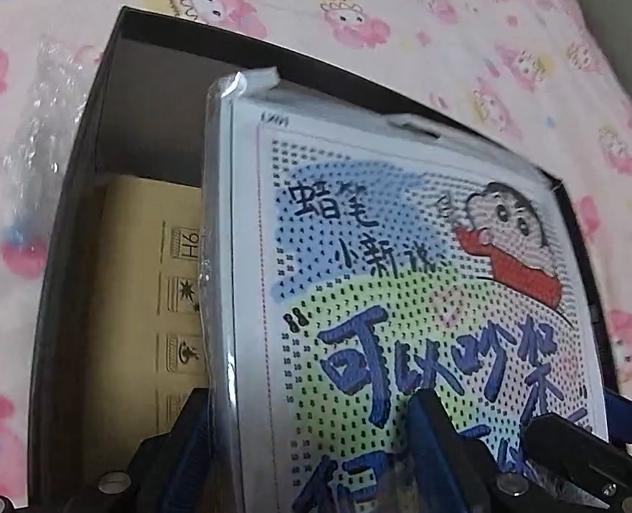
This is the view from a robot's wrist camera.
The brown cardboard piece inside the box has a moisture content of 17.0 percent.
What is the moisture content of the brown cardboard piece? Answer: The brown cardboard piece has a moisture content of 17.0 percent.
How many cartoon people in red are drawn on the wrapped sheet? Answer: Just one
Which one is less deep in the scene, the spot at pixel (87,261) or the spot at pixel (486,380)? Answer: The spot at pixel (486,380)
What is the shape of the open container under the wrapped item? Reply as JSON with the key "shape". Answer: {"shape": "rectangular"}
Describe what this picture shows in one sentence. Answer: A gripper is at a plastic-wrapped picture sheet with a cartoon character and Chinese writing, which is tilted in an open black box on a pink patterned cloth.
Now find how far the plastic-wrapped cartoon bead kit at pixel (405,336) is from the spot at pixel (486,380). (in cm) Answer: 3.5 cm
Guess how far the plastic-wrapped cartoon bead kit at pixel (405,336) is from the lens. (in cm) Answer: 12.2 cm
